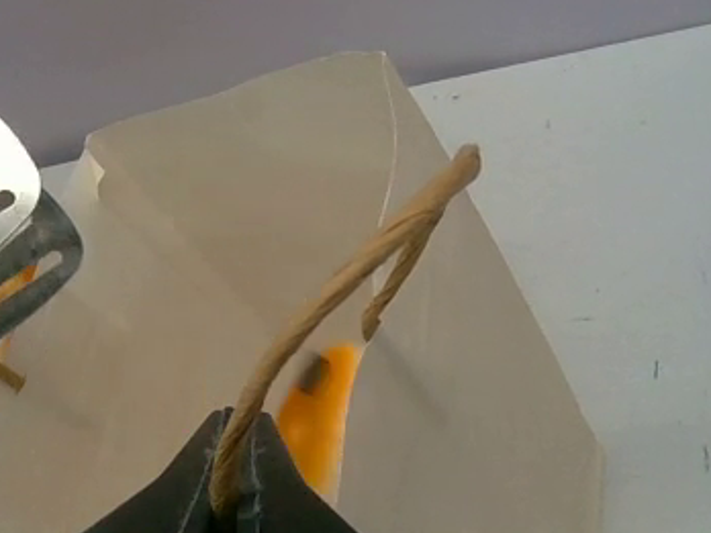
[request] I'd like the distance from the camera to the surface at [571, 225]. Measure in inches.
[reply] 22.2 in
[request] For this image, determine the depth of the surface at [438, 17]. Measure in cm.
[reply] 63.2 cm
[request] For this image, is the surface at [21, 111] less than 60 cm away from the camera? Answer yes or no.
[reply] no
